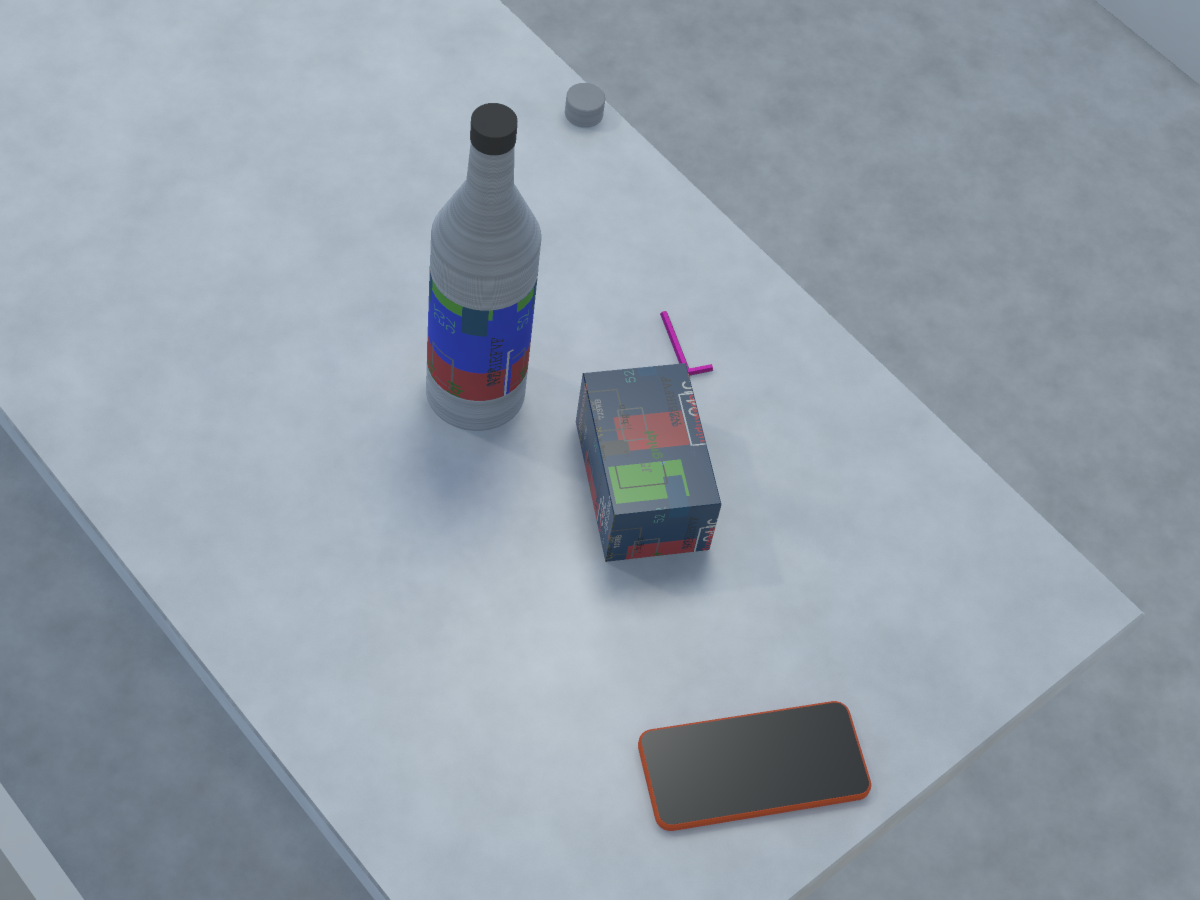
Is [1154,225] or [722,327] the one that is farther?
[1154,225]

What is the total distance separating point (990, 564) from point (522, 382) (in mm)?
373

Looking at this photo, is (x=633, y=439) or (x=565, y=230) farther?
(x=565, y=230)

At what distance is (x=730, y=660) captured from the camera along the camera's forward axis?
4.691 ft

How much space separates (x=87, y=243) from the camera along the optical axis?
5.188 ft

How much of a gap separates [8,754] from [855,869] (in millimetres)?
922

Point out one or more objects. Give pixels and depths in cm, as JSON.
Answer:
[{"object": "cylinder", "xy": [584, 105], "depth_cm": 168.1}, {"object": "phone", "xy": [753, 765], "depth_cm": 137.7}]

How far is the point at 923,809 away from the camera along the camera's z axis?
2226 mm

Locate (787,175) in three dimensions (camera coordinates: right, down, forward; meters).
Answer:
(0.254, -0.371, 2.722)

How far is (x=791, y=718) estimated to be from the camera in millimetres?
1400

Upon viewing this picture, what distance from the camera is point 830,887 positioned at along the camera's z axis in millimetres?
2166

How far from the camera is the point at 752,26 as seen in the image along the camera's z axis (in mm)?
2872

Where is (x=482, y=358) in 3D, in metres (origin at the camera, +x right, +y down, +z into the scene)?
(-0.084, -0.065, 1.440)

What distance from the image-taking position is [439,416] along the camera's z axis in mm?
1520

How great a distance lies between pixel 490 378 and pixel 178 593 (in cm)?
27.0

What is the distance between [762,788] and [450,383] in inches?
14.60

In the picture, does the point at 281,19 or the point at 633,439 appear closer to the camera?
the point at 633,439

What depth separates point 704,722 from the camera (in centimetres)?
139.2
